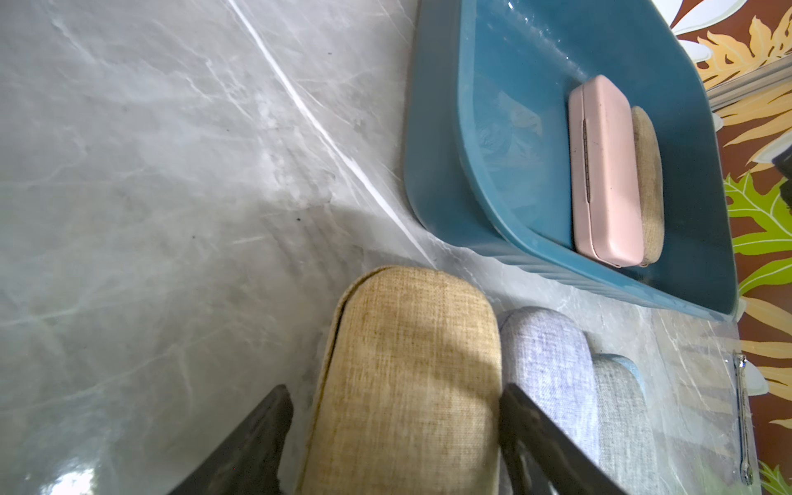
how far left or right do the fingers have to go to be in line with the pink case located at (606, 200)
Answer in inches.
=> 7.1 in to the right
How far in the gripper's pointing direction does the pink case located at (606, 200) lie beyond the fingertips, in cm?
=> around 16.3 cm
